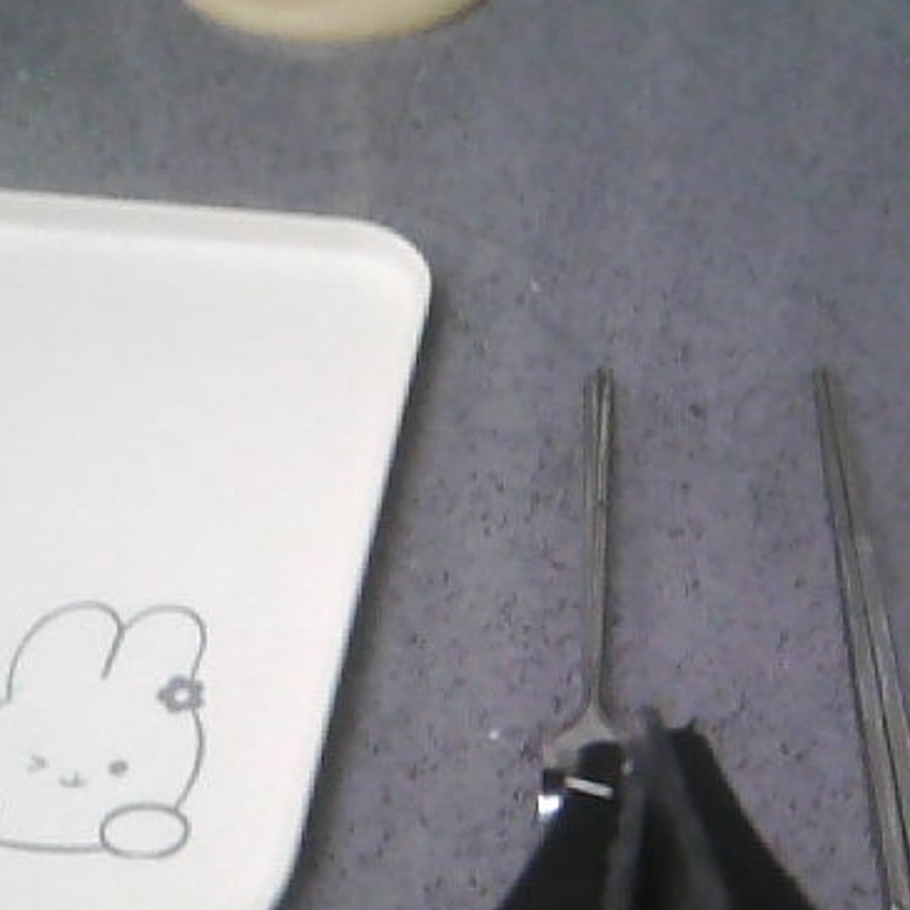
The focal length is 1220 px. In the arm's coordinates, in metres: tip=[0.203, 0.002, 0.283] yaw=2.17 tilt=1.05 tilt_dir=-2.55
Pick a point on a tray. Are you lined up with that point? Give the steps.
Tray: pixel (86, 427)
Where the gripper would land if lowered straight down: below the picture
Error right in the picture ≈ -0.168 m
Error up in the picture ≈ 0.209 m
Picture right, in the arm's axes = (cos(yaw), sin(yaw)) = (cos(2.17), sin(2.17)) = (-0.564, 0.826)
Picture up, in the arm's axes = (-sin(yaw), cos(yaw)) = (-0.826, -0.564)
Move = error right · picture right + error up · picture up = -0.168 · (-0.564, 0.826) + 0.209 · (-0.826, -0.564) = (-0.078, -0.257) m
Target = tip + move = (0.203, 0.002) + (-0.078, -0.257) = (0.125, -0.255) m
Distance to move = √((-0.078)² + (-0.257)²) = 0.269 m
Lined up (within 0.02 m)? 0.269 ≥ 0.02, so no
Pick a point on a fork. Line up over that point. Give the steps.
Fork: pixel (594, 517)
Where the gripper would land if lowered straight down: below the picture
Error right in the picture ≈ -0.012 m
Error up in the picture ≈ 0.180 m
Picture right, in the arm's axes = (cos(yaw), sin(yaw)) = (cos(2.17), sin(2.17)) = (-0.564, 0.826)
Picture up, in the arm's axes = (-sin(yaw), cos(yaw)) = (-0.826, -0.564)
Move = error right · picture right + error up · picture up = -0.012 · (-0.564, 0.826) + 0.180 · (-0.826, -0.564) = (-0.142, -0.111) m
Target = tip + move = (0.203, 0.002) + (-0.142, -0.111) = (0.061, -0.109) m
Distance to move = √((-0.142)² + (-0.111)²) = 0.180 m
Lined up before moving (within 0.02 m)? 0.180 ≥ 0.02, so no
